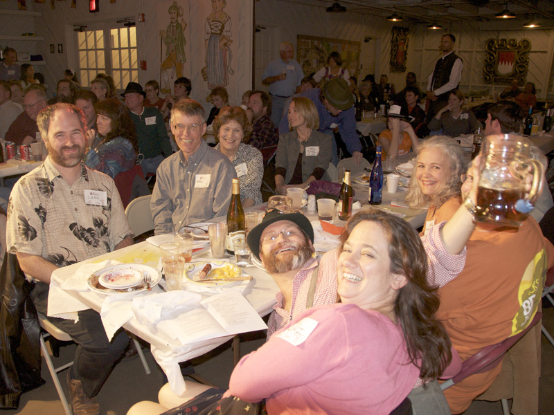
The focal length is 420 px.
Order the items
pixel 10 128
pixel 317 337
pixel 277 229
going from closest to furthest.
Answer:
pixel 317 337 < pixel 277 229 < pixel 10 128

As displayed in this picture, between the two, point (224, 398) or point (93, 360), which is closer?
point (224, 398)

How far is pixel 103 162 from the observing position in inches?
122

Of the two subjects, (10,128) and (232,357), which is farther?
(10,128)

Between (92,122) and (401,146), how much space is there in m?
3.31

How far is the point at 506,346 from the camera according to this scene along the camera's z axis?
1.47 meters

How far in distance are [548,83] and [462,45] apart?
3.02 metres

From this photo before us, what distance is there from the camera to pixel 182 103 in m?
2.85

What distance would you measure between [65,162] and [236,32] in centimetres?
605

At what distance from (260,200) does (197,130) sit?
0.74m

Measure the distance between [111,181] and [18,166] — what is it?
202 centimetres

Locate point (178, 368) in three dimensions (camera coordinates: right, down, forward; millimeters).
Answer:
(-338, 552, 1442)

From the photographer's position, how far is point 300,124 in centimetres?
396

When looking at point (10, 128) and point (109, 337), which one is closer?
point (109, 337)

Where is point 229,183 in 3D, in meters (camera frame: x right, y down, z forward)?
(-0.32, -0.16, 2.84)

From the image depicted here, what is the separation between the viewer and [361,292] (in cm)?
126

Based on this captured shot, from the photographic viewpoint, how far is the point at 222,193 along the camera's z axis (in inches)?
111

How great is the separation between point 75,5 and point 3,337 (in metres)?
10.6

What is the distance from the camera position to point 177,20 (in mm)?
8383

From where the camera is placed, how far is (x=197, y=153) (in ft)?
9.41

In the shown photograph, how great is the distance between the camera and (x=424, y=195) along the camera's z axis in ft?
8.98

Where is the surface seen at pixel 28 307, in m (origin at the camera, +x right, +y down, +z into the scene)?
(-1.22, 0.49, 2.07)

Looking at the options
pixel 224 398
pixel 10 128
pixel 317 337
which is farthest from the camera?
pixel 10 128
